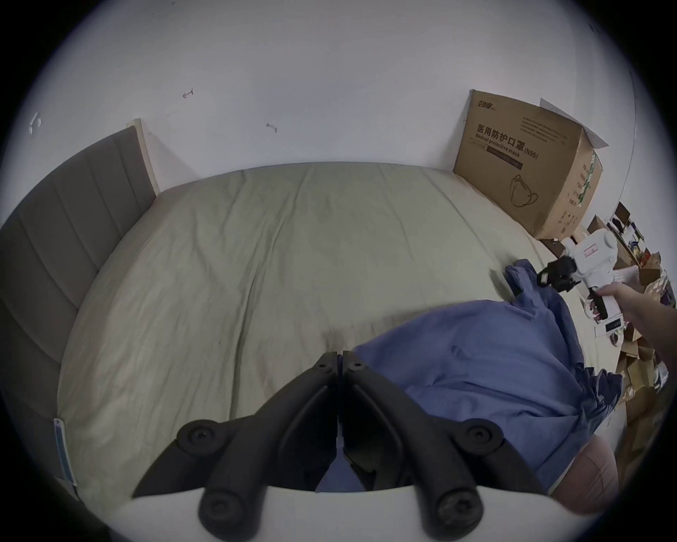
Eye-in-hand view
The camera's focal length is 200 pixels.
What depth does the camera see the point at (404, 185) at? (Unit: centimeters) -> 63
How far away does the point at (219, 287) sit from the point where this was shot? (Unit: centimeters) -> 29
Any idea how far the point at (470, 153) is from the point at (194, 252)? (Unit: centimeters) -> 118
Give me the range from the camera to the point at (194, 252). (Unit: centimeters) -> 35
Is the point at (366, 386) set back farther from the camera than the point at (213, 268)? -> No.
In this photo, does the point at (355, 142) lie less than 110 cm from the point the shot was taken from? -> Yes.
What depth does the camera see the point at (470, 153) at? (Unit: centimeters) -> 75
